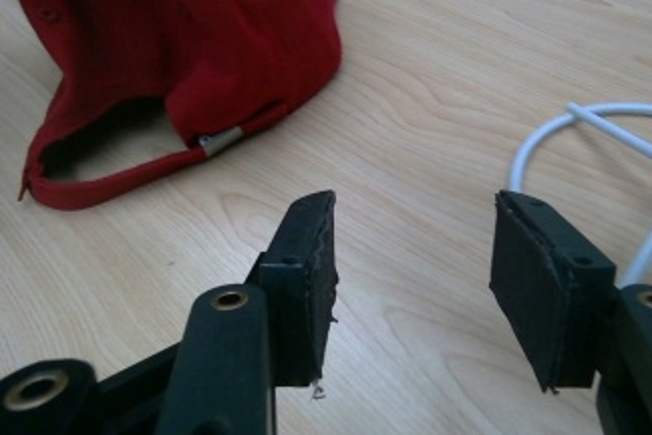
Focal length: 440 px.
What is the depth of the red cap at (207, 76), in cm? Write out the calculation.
True span ≈ 13.3 cm
Opposite edges: (61, 82), (332, 72)
Apparent span = √((332 - 61)² + (82 - 72)²) = 271 px
Distance from the camera = focal length · true span / apparent span = 440 · 13.3 / 271 = 21.6 cm
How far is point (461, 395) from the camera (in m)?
0.149
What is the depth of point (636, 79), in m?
0.252
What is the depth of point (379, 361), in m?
0.157
